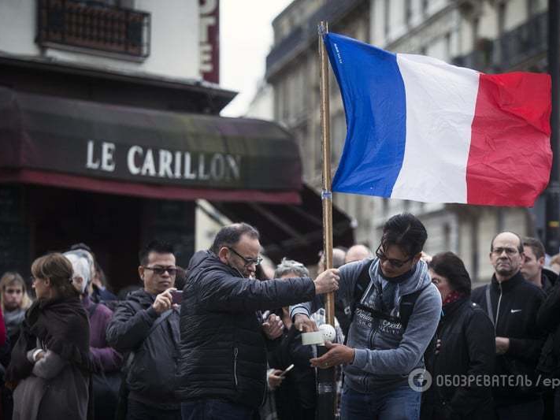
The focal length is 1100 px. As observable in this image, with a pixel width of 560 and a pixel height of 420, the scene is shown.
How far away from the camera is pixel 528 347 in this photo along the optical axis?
27.5 ft

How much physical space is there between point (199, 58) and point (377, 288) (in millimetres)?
11678

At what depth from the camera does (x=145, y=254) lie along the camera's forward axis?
332 inches

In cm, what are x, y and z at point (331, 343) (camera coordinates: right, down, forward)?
(30, 78, 645)

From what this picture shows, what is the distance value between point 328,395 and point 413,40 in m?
37.0

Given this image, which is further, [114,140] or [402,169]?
[114,140]

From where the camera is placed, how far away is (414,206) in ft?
141

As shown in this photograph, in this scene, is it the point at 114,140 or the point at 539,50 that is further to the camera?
the point at 539,50

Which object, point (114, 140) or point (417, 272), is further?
point (114, 140)

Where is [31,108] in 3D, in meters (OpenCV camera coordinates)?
(-3.31, -1.35, 14.65)

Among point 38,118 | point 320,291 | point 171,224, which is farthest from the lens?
point 171,224

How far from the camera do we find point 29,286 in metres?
13.8

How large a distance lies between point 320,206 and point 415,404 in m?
11.8

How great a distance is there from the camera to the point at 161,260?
27.3 feet

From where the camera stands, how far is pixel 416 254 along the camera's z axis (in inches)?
264

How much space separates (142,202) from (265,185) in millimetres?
1995

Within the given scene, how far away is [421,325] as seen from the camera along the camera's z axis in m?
6.67

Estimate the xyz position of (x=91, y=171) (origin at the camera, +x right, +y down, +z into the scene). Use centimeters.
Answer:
(-259, -53, 1517)

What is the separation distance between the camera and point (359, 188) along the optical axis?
7093 mm

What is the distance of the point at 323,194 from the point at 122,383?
2492 millimetres

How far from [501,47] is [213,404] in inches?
1187

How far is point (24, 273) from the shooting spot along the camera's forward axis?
606 inches

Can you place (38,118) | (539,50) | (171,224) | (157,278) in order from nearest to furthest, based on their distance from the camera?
(157,278), (38,118), (171,224), (539,50)
